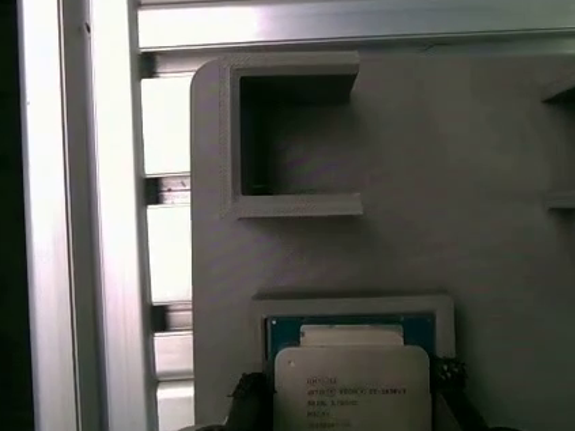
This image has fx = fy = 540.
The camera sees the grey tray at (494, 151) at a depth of 16.1 centimeters.
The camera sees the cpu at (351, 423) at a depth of 14.7 centimeters.
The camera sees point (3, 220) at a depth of 101.6 centimeters.
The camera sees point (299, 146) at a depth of 16.4 centimeters.
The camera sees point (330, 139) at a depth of 16.4 centimeters.
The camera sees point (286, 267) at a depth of 16.5 centimeters.
